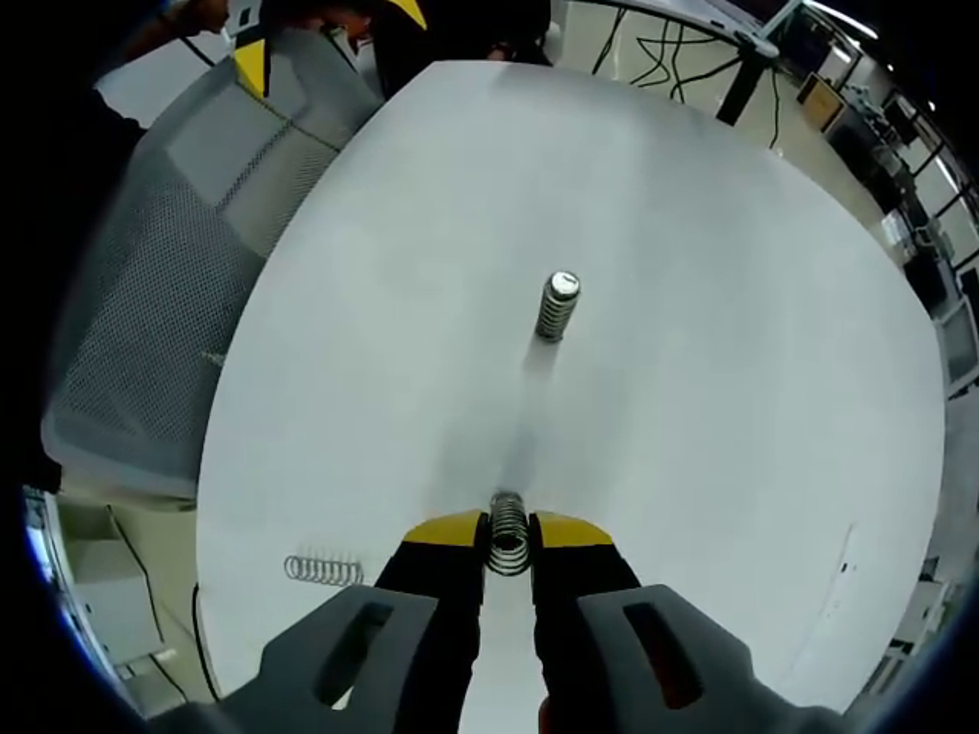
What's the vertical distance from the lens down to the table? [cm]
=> 17.2
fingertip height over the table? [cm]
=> 3.6
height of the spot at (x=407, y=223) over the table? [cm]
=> 0.0
